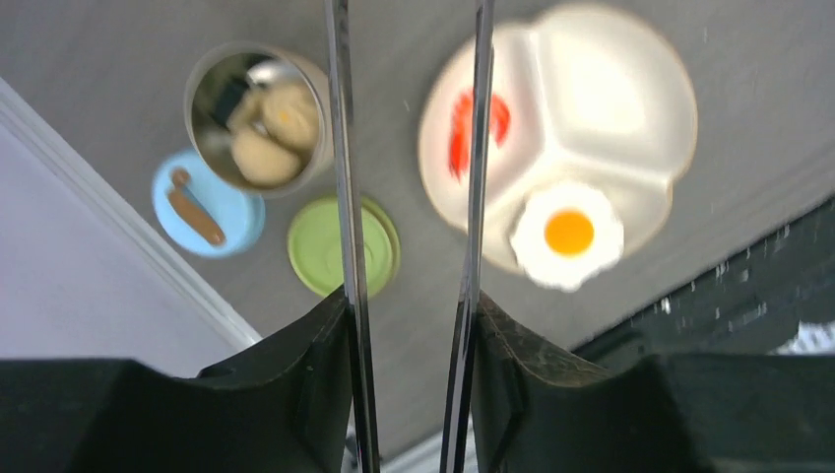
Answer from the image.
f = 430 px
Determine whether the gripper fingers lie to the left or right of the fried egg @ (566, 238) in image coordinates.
left

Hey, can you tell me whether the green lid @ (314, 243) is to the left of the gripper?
Yes

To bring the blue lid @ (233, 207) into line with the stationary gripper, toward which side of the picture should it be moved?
right

